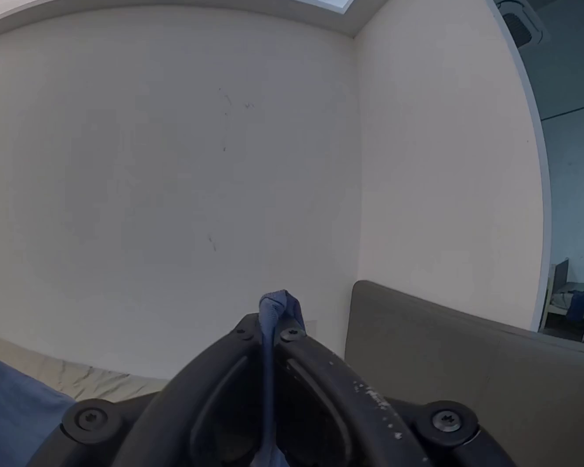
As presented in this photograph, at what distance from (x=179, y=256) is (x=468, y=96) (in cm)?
118.6

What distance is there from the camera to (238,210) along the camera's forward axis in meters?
1.009

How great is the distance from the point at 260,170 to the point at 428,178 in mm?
670

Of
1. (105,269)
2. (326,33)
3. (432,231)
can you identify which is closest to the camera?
(432,231)

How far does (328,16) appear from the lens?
39.55 inches

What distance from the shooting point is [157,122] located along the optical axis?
2.889 feet

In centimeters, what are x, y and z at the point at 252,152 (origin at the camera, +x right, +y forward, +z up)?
(-16.7, 101.6, 34.5)

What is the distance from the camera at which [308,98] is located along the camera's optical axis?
1.085m

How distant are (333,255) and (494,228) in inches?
28.26

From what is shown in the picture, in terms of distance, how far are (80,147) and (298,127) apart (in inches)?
39.46

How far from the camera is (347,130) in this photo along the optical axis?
3.791 ft

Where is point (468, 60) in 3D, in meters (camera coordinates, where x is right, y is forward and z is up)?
(0.573, 0.525, 0.520)

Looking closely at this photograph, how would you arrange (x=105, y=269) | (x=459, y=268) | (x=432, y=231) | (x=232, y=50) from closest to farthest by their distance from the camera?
(x=459, y=268) < (x=432, y=231) < (x=105, y=269) < (x=232, y=50)

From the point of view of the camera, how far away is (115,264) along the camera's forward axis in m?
0.854

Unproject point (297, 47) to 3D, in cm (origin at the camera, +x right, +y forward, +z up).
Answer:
(4.6, 106.0, 96.5)

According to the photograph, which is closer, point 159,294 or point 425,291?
point 425,291

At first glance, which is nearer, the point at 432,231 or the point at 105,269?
the point at 432,231

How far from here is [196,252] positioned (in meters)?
0.962

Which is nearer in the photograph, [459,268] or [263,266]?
[459,268]

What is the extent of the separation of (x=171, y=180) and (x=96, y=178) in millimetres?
341

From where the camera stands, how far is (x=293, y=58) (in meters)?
1.056

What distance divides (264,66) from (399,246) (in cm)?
101.6

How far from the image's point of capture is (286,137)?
105.9 cm
